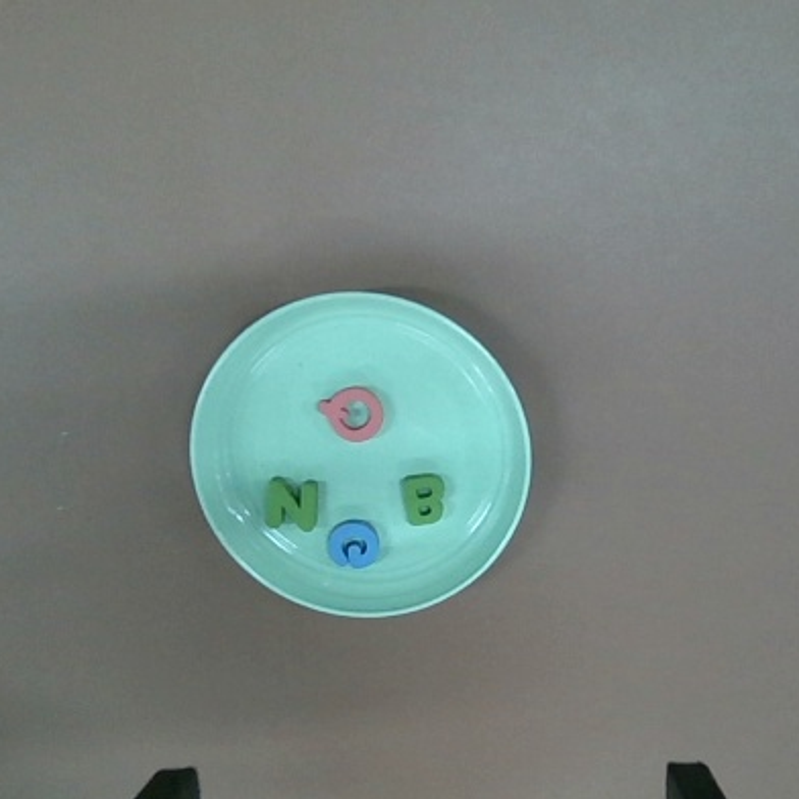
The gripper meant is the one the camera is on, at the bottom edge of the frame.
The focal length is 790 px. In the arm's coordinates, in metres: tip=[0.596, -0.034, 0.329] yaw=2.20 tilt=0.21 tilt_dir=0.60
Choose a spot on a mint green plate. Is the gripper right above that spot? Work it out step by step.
Mint green plate: at (451, 422)
Where the gripper would land: (464, 419)
Error right in the image: about -0.009 m
Error up in the image: about -0.002 m
Image right, in the arm's axes = (cos(yaw), sin(yaw)) = (cos(2.20), sin(2.20)) = (-0.589, 0.808)
Image up, in the arm's axes = (-sin(yaw), cos(yaw)) = (-0.808, -0.589)
Move = error right * image right + error up * image up = -0.009 * (-0.589, 0.808) + (-0.002) * (-0.808, -0.589) = (0.007, -0.006) m
Target = tip + move = (0.596, -0.034) + (0.007, -0.006) = (0.603, -0.040) m
Distance to move = sqrt(0.007^2 + (-0.006)^2) = 0.009 m
Lined up (within 0.02 m)? 0.009 < 0.02, so yes
